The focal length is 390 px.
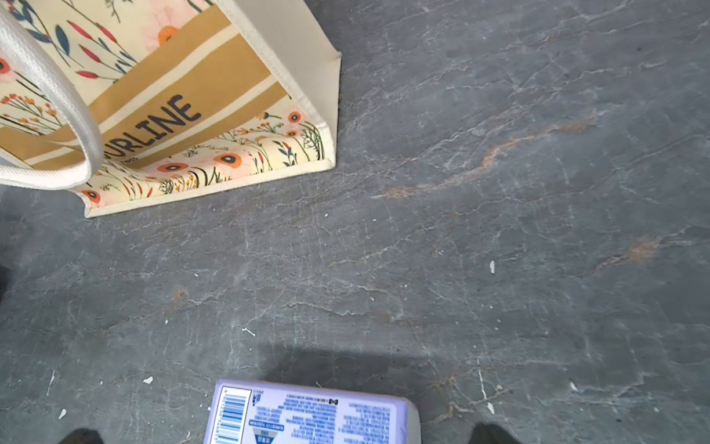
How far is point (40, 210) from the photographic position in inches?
20.77

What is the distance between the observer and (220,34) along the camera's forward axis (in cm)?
26.3

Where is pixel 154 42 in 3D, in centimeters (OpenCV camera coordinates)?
(-14.1, -11.7, 25.1)

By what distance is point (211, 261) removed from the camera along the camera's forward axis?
1.267 ft

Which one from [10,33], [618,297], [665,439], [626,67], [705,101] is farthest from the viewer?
[626,67]

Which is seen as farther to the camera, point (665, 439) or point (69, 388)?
point (69, 388)

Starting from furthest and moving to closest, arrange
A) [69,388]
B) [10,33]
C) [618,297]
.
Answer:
[69,388] > [618,297] > [10,33]

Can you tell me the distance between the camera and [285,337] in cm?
32.9

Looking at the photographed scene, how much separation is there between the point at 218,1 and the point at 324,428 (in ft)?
0.846

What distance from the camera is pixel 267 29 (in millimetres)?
304

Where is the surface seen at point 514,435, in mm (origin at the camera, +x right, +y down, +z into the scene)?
(95, 122, 261)

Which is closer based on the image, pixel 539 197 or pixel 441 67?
pixel 539 197

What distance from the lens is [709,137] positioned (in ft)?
0.995

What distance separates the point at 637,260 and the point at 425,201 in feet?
0.455

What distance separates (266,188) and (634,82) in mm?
314

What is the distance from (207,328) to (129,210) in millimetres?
214

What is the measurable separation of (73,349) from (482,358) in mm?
422

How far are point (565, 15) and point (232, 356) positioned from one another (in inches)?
15.91

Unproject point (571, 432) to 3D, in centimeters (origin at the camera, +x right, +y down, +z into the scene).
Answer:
(12.3, 11.5, 25.4)

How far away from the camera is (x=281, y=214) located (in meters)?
0.383

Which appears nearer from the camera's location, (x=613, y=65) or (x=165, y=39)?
(x=165, y=39)

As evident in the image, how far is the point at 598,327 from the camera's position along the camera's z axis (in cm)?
27.3

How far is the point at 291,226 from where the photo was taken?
373 mm
